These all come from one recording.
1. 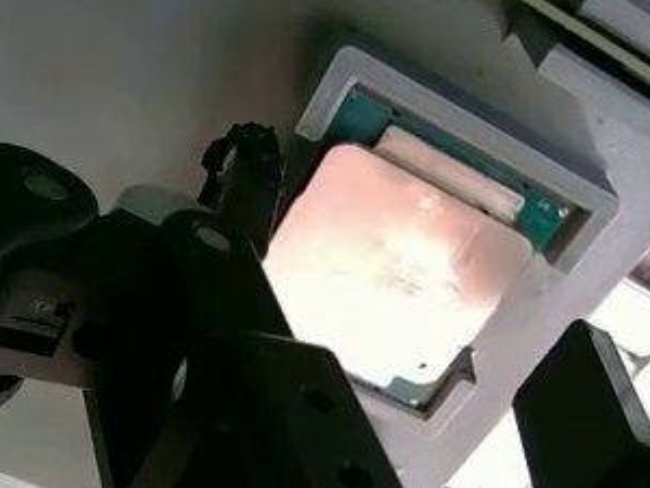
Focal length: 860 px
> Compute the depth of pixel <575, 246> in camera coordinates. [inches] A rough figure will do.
6
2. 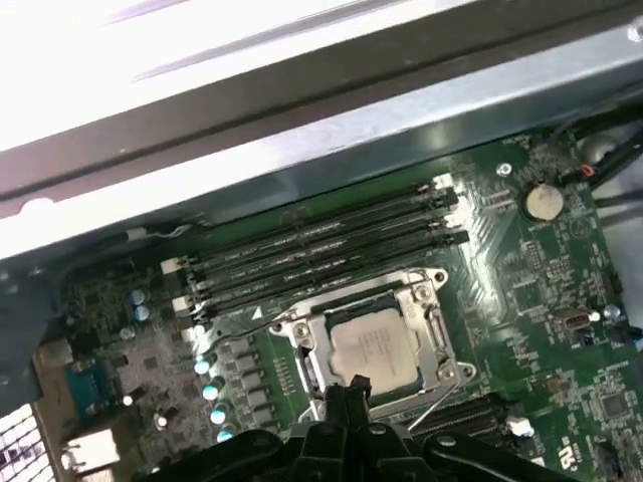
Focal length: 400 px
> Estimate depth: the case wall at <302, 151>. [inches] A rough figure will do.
3
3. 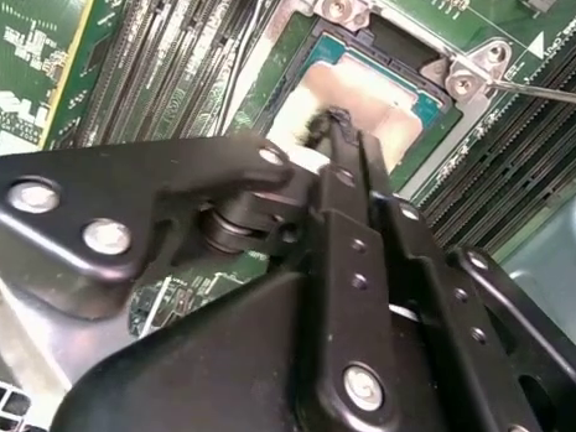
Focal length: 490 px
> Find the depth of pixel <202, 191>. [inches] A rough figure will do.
4
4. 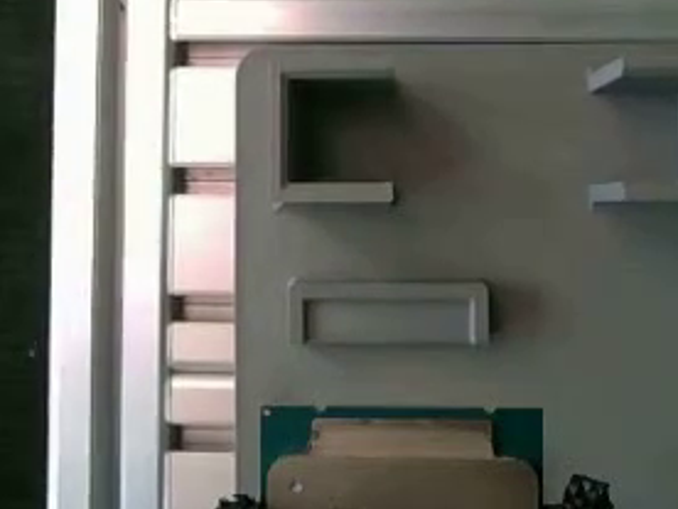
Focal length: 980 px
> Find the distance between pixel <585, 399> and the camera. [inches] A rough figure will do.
12
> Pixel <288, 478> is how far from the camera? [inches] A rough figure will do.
6
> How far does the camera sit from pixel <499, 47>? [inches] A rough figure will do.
12
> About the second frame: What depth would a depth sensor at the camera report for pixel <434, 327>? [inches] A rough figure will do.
9
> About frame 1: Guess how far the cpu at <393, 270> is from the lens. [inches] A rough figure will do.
6
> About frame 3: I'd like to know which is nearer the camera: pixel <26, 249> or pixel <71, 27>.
pixel <26, 249>
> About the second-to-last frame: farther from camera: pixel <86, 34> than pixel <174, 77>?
no
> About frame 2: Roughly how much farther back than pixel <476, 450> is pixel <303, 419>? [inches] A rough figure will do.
5
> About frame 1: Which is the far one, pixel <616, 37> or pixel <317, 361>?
pixel <616, 37>
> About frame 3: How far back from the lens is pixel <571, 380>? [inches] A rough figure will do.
4
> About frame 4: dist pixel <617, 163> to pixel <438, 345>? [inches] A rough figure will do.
3
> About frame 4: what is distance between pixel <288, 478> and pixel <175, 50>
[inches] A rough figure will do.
7
